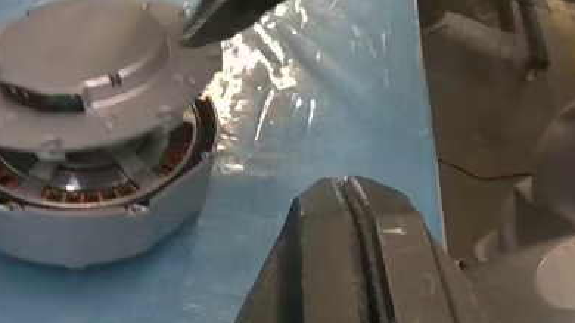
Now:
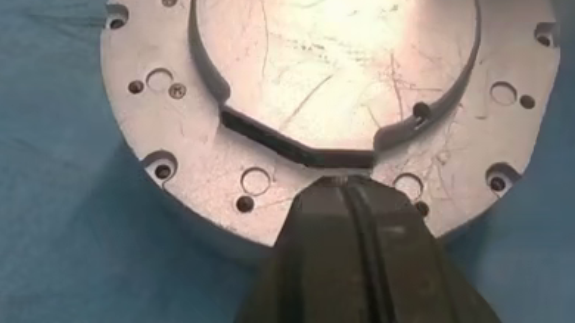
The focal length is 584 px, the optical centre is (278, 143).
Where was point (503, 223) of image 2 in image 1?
[197, 246]
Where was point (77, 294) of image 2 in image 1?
out of view
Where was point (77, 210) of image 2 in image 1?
out of view
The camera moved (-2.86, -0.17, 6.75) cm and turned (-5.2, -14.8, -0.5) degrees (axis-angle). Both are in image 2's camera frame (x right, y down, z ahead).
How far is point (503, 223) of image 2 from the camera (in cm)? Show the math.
In image 1: (197, 246)
Lens distortion: small
With the camera's turn undone = (197, 246) rotated by (5.2, 14.8, 0.5) degrees = (348, 192)
Shift in x = 348 - 503 = -155 px
Pixels from centre = 348 - 278 = 70 px
Depth = (focal length × move right - pixels from centre × move ahead) / shift = (584 × (-2.86) - 70 × 6.75) / (-155) = (-1670.24 - 472.5) / (-155) = -2142.74 / (-155) = 13.8 cm
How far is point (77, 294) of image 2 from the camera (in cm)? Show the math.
In image 1: out of view, so can't triangulate
Estimated depth ≈ 12.1 cm
